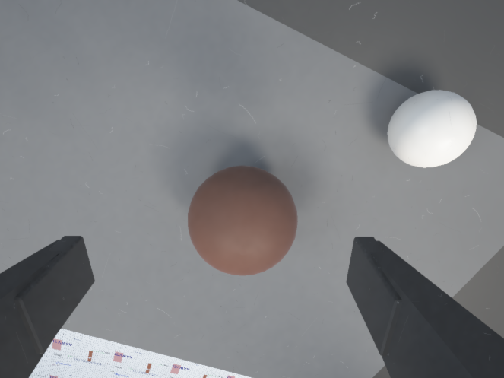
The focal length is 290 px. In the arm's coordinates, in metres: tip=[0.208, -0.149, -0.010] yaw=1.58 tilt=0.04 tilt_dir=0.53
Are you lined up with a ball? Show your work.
Ball: at (242, 220)
Spot straight below the gripper: (225, 200)
Offset right in the image: about 0.009 m
Offset up in the image: about -0.007 m
Image right, in the arm's axes = (cos(yaw), sin(yaw)) = (cos(1.58), sin(1.58)) = (-0.009, 1.000)
Image up, in the arm's axes = (-sin(yaw), cos(yaw)) = (-1.000, -0.009)
Move = offset right * image right + offset up * image up = 0.009 * (-0.009, 1.000) + (-0.007) * (-1.000, -0.009) = (0.007, 0.009) m
Goal = tip + move = (0.208, -0.149) + (0.007, 0.009) = (0.215, -0.140) m
Length of the move = sqrt(0.007^2 + 0.009^2) = 0.011 m
Lined up (within 0.02 m)? 0.011 < 0.02, so yes
